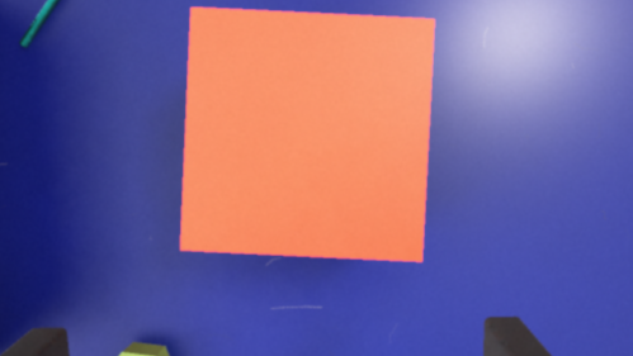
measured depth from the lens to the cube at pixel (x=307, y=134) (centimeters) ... 12.3
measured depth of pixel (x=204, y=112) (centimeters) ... 12.3
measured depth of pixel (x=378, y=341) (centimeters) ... 18.1
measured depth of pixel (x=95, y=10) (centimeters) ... 18.0
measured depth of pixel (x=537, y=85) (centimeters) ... 17.8
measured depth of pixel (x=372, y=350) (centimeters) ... 18.1
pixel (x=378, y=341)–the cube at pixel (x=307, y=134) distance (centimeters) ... 9.1
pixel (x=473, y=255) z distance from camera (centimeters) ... 18.0
